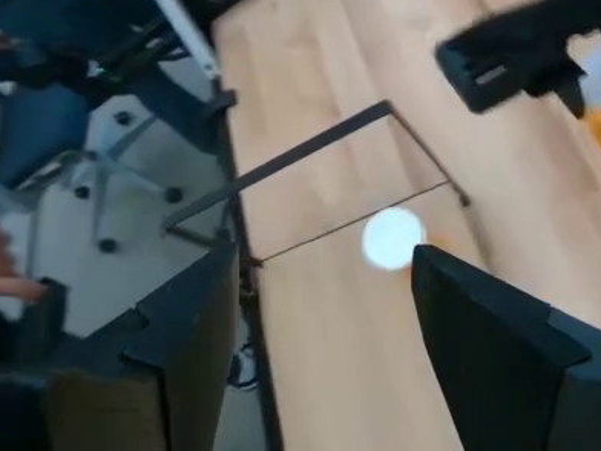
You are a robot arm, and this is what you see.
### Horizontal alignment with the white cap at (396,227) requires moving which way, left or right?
Right.

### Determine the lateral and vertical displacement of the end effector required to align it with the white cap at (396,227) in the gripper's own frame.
Right: 69 millimetres and down: 101 millimetres.

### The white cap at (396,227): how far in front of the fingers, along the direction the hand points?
223 millimetres.

